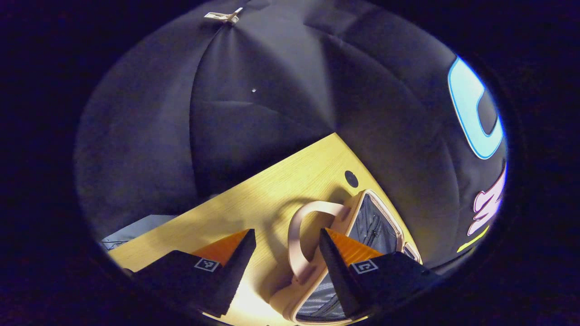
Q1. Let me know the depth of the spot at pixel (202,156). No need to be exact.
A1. Close to 36 centimeters.

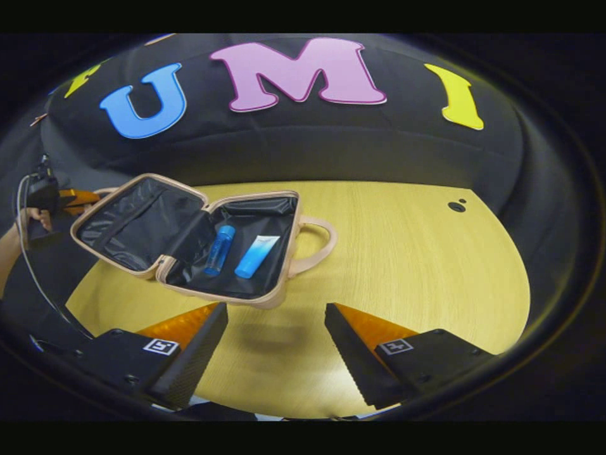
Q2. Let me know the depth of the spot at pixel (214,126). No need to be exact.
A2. Close to 43 centimeters.

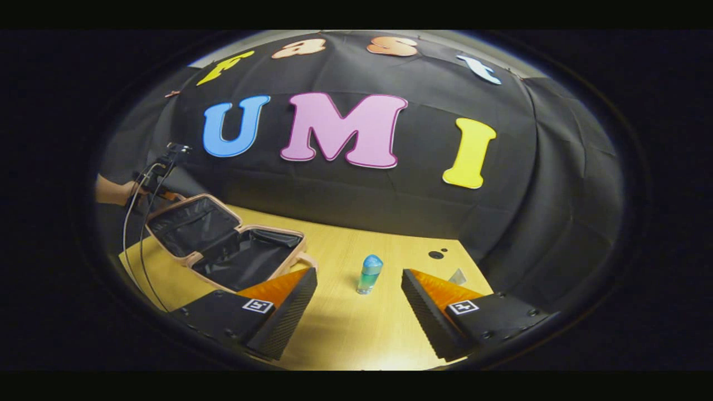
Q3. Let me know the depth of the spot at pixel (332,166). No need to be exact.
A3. Close to 53 centimeters.

